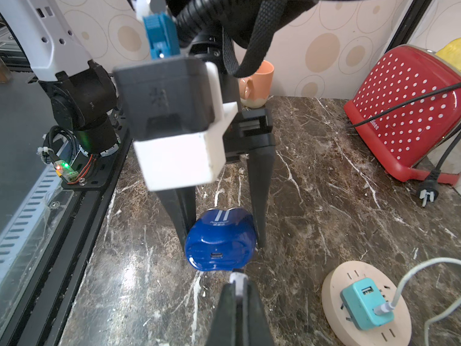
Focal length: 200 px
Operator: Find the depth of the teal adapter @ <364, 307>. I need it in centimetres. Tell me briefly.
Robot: 21.4 centimeters.
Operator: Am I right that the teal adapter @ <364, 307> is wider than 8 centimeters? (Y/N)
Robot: N.
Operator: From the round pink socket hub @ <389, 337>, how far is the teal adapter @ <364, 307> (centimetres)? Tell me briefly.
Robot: approx 7.1 centimeters
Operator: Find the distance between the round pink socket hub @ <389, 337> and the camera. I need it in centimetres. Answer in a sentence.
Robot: Its depth is about 24.0 centimeters.
